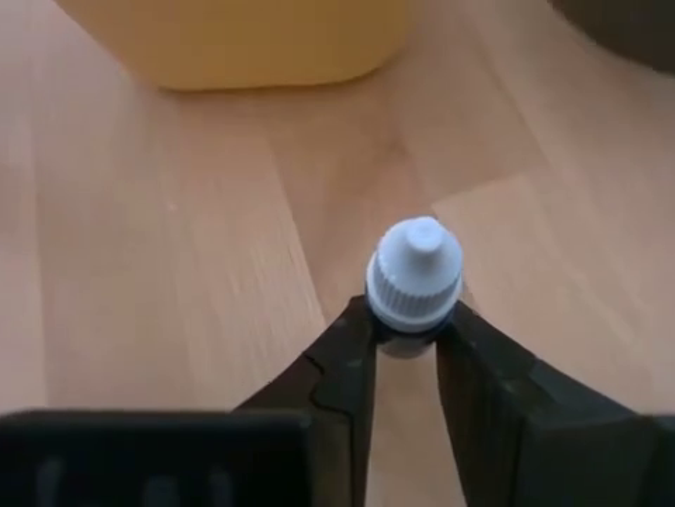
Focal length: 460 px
**Let me know the depth of the spot at (161, 27). Roughly is fine.**
15 centimeters

**Let me know the depth of the small white-capped bottle at pixel (411, 275). Roughly is fine.**
8 centimeters

**Let me know the depth of the spot at (262, 276). Roughly is fine.**
16 centimeters

**Let me know the depth of the spot at (556, 334). Roughly is fine.**
14 centimeters

